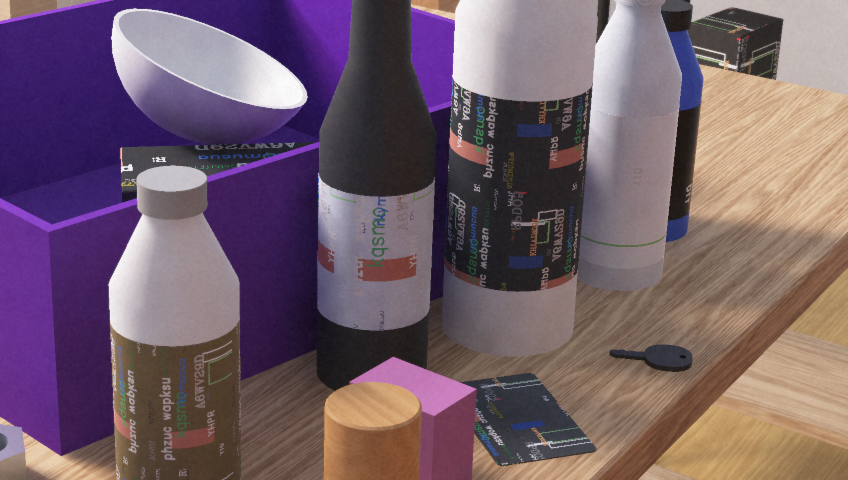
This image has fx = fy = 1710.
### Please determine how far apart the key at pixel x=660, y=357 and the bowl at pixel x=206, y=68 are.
around 347 millimetres

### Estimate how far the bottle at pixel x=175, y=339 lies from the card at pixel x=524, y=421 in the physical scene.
around 224 millimetres

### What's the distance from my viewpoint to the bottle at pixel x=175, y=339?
around 737 millimetres

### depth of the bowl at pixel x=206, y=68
around 1084 millimetres

